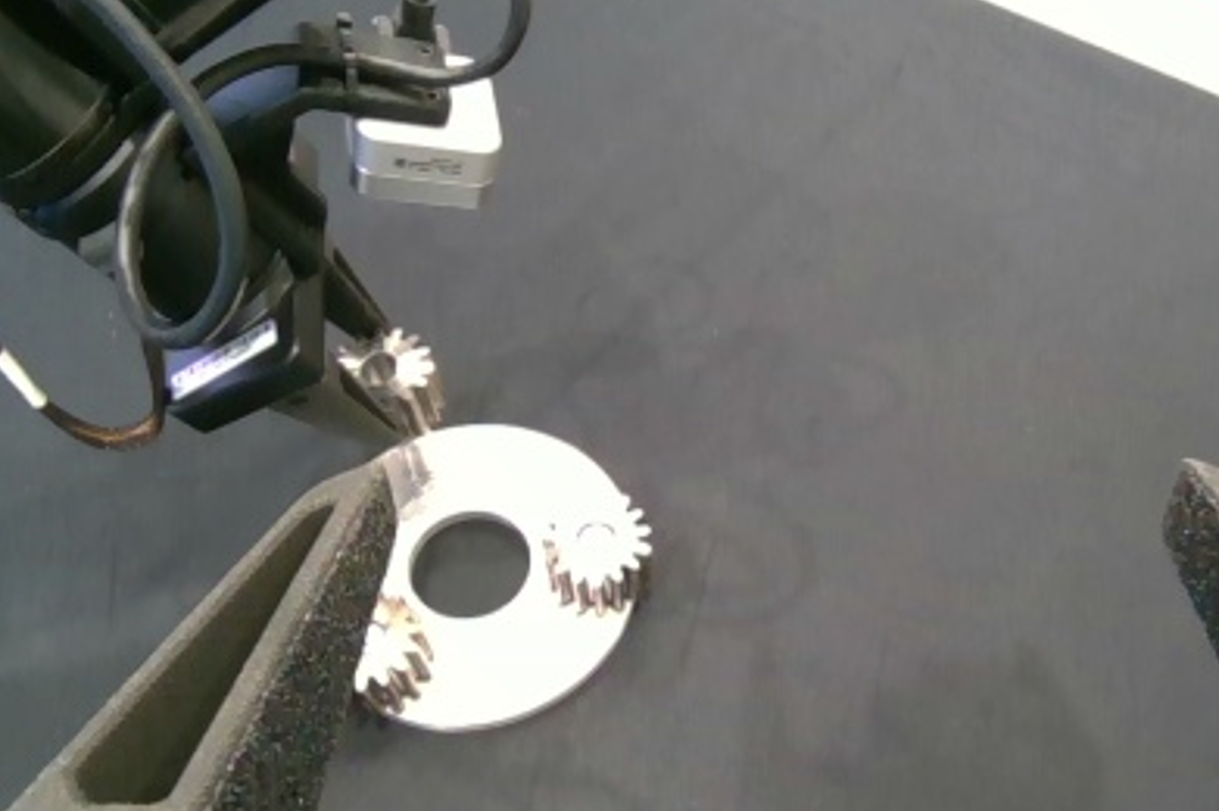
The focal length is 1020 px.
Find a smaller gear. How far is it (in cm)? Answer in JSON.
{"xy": [394, 669], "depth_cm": 37.0}
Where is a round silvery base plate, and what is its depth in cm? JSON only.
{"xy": [503, 475], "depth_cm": 43.5}
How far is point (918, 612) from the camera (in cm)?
41.8
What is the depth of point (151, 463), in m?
0.449
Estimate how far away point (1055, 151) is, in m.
0.558
